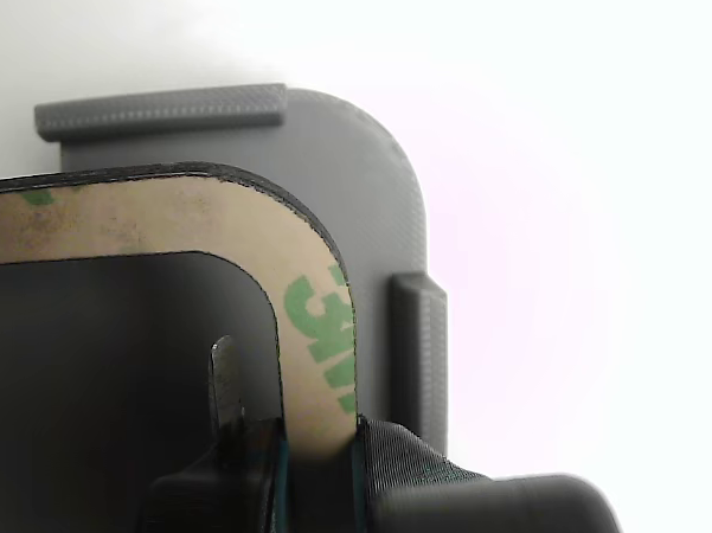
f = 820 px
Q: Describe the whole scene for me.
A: A grey plastic part with a rounded corner and raised edge tabs sits on a bright white surface. A curved black-edged frame with tan adhesive backing and green print is over it. Dark gripper fingers reach in from the bottom edge, around the frame's lower end.
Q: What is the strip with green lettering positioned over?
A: a grey plastic part with a rounded corner
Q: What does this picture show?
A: A close-up wrist-camera view of a gripper at a curved, adhesive-backed frame over a grey plastic part with raised edges.
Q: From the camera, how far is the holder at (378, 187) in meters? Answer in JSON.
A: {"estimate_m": 0.189}
